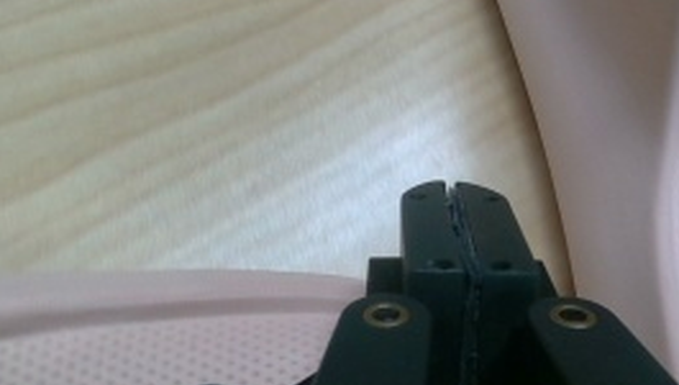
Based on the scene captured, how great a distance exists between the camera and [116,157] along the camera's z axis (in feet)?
0.46

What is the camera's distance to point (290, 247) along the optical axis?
135 mm

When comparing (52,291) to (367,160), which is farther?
(367,160)

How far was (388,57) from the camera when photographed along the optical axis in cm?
15.9

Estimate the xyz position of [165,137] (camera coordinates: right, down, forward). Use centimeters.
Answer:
(-4.2, -1.3, 14.4)

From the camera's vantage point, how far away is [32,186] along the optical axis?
13.6 cm

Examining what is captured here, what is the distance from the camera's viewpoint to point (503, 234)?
9.1 cm

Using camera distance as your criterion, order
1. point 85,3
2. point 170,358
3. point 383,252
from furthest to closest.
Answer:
point 85,3
point 383,252
point 170,358

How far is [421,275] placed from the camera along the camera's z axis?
0.08m

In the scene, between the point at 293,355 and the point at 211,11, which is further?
the point at 211,11

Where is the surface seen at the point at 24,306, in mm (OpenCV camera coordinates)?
(-56, 21, 106)

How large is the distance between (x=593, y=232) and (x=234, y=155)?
0.09m

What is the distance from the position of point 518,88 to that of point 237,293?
0.10 metres

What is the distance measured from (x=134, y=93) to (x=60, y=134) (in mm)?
19

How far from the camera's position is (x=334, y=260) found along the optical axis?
134 millimetres

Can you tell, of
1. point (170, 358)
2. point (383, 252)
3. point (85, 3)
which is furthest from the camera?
point (85, 3)

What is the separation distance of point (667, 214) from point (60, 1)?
0.512ft

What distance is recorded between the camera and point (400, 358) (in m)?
0.07

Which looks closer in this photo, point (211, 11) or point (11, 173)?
point (11, 173)

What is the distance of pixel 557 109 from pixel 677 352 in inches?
2.57

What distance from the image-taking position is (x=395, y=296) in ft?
0.26

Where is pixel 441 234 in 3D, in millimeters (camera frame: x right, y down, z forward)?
(17, 7, 92)
